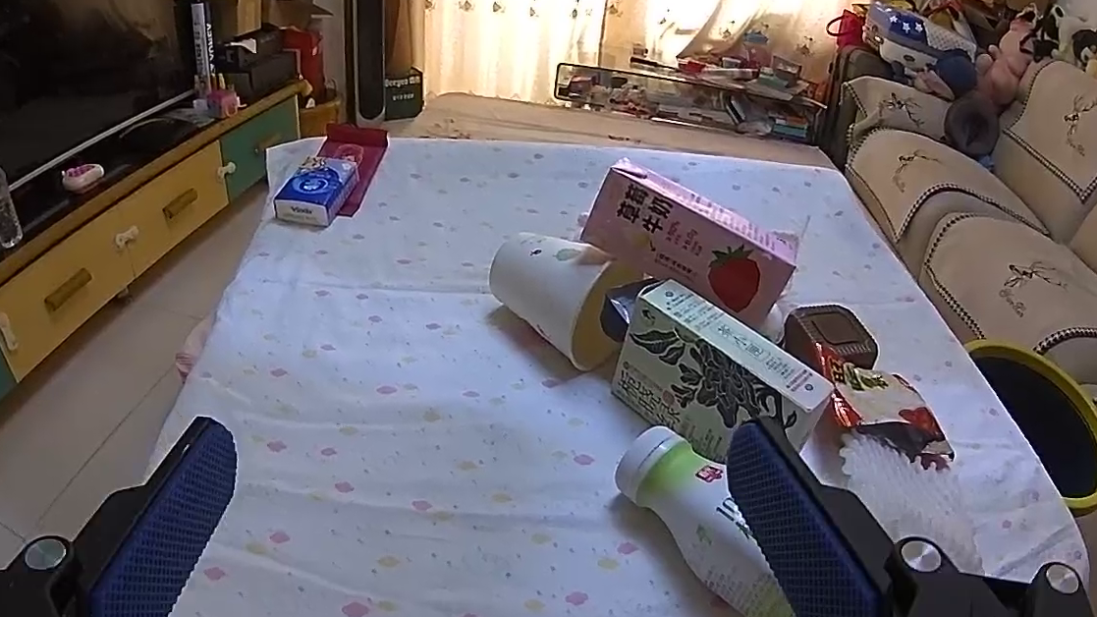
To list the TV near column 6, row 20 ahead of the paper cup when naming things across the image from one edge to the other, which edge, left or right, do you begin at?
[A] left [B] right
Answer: A
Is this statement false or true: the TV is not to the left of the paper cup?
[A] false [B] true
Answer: A
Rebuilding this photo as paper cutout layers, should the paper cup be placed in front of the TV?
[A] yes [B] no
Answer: A
